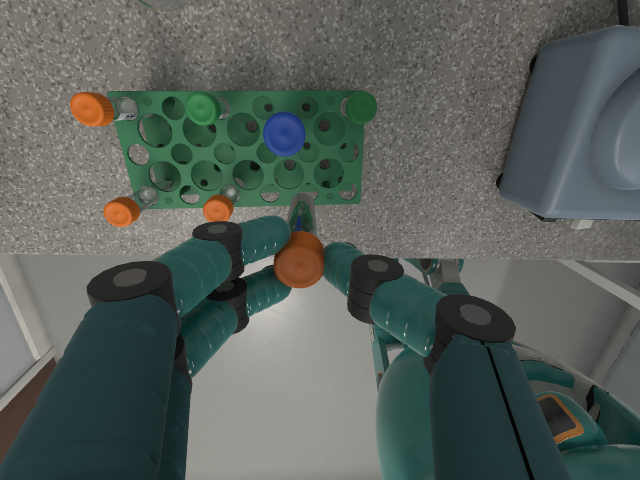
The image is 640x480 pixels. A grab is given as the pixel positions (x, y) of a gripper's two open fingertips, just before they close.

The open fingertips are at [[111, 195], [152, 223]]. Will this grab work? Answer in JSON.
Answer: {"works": true}

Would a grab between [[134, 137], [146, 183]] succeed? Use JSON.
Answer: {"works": false, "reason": "finger_hits_object"}

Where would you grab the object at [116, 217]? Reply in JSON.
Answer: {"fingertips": [[118, 179], [155, 222]]}

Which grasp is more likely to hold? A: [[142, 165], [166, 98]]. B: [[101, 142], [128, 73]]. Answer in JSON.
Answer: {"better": "B", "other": "misses"}

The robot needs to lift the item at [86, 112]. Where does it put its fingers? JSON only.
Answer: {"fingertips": [[104, 75], [122, 139]]}

